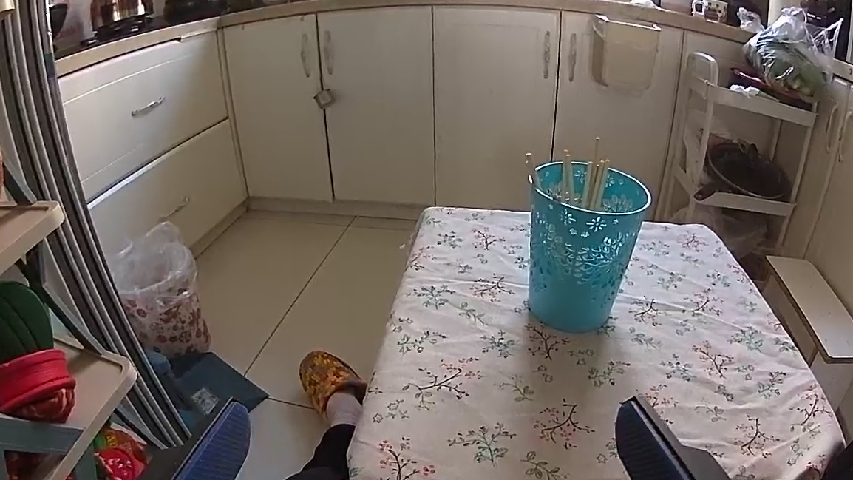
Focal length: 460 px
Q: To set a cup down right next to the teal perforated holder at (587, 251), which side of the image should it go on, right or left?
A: Right
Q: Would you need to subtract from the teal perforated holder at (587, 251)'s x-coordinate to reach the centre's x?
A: Yes
